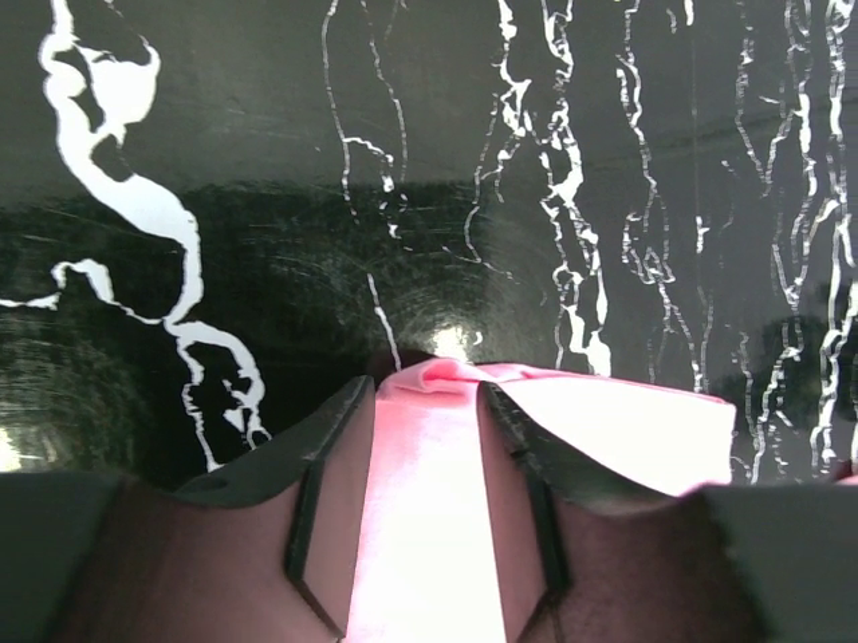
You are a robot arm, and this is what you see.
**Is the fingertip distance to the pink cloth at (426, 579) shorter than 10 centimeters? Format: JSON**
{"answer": true}

